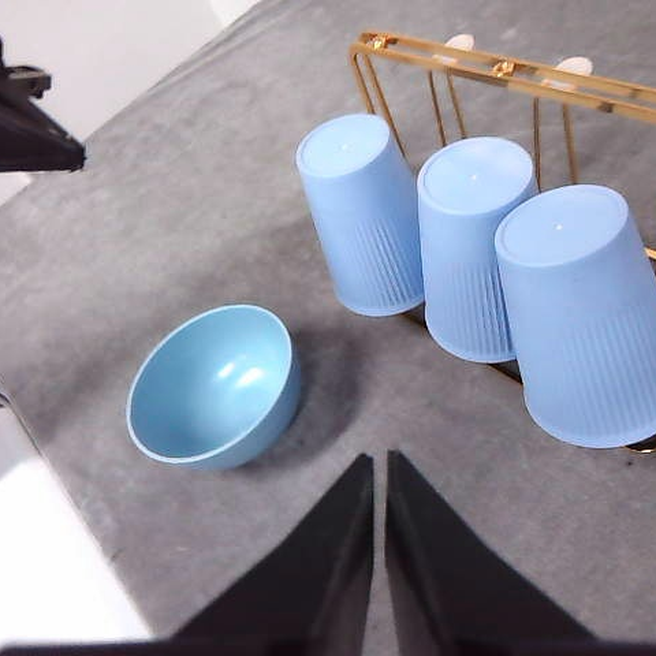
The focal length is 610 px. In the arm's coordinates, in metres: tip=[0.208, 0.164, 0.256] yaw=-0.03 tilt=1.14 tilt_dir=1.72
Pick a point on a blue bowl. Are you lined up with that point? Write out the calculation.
Blue bowl: at (213, 387)
Going straight down, the gripper lands: below the image
Error right in the image ≈ -0.202 m
Error up in the image ≈ 0.208 m
Image right, in the arm's axes = (cos(yaw), sin(yaw)) = (cos(-0.03), sin(-0.03)) = (1.000, -0.030)
Image up, in the arm's axes = (-sin(yaw), cos(yaw)) = (0.030, 1.000)
Move = error right × image right + error up × image up = -0.202 × (1.000, -0.030) + 0.208 × (0.030, 1.000) = (-0.196, 0.214) m
Target = tip + move = (0.208, 0.164) + (-0.196, 0.214) = (0.012, 0.378) m
Length of the move = √((-0.196)² + 0.214²) = 0.290 m
Lined up (within 0.02 m)? 0.290 ≥ 0.02, so no
